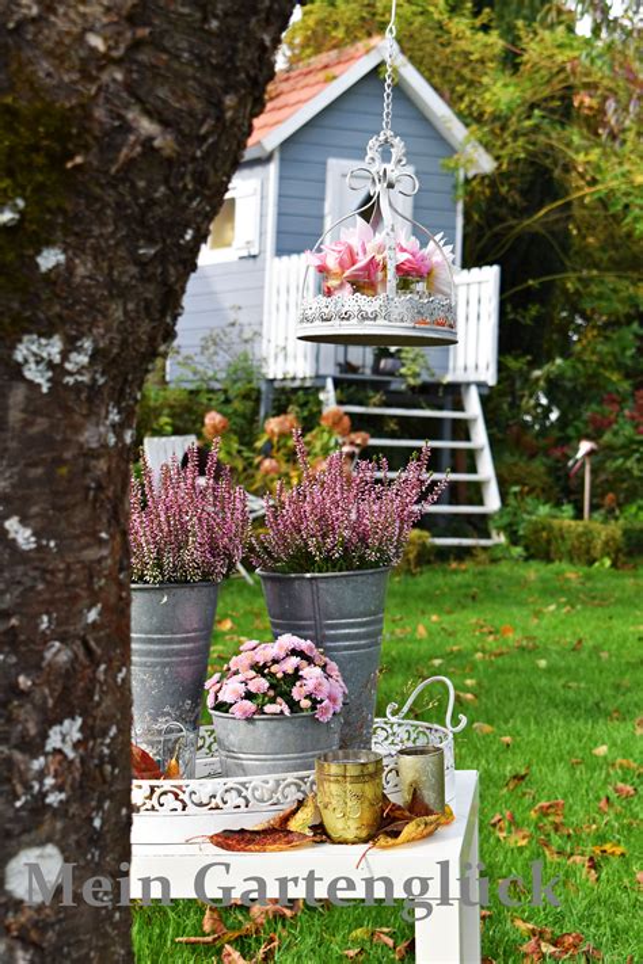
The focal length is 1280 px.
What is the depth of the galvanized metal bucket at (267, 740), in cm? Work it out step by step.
Endpoints: (215, 742), (339, 744)
Actual span ≈ 26.5 cm
Span in the image = √((339 − 215)² + (744 − 742)²) = 124 px
Distance = focal length × actual span ÷ span in the image = 1280 × 26.5 ÷ 124 = 273.5 cm
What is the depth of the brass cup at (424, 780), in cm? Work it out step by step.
Endpoints: (421, 746), (421, 815)
Actual span ≈ 14.6 cm
Span in the image = 815 − 746 = 69 px
Distance = focal length × actual span ÷ span in the image = 1280 × 14.6 ÷ 69 = 270.8 cm
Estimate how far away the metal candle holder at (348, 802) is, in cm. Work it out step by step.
Endpoints: (348, 750), (348, 844)
Actual span ≈ 18.7 cm
Span in the image = 844 − 750 = 94 px
Distance = focal length × actual span ÷ span in the image = 1280 × 18.7 ÷ 94 = 254.6 cm
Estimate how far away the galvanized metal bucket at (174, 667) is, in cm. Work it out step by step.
Endpoints: (186, 584), (186, 729)
Actual span ≈ 35.0 cm
Span in the image = 729 − 584 = 145 px
Distance = focal length × actual span ÷ span in the image = 1280 × 35.0 ÷ 145 = 309.0 cm
